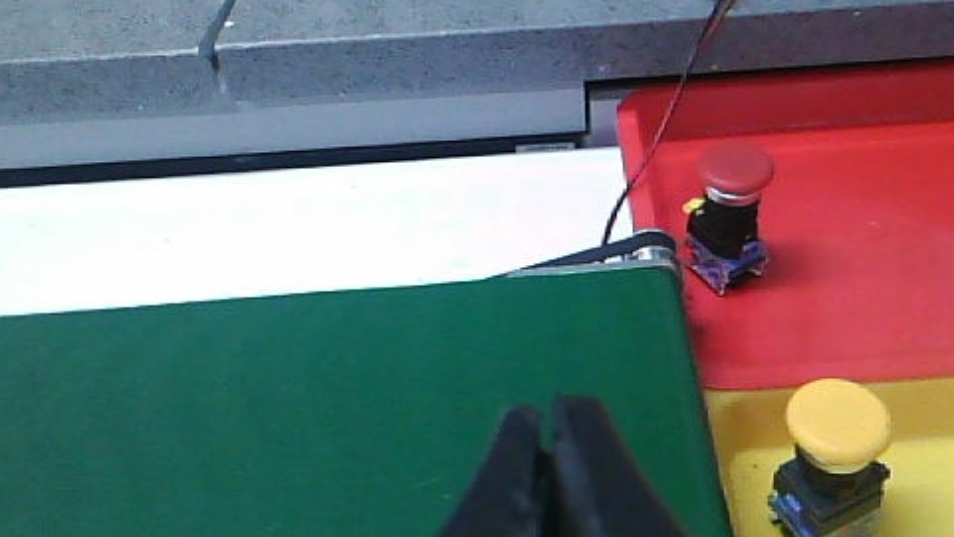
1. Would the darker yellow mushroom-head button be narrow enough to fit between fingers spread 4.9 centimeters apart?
yes
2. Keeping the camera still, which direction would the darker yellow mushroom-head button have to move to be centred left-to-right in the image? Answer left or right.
left
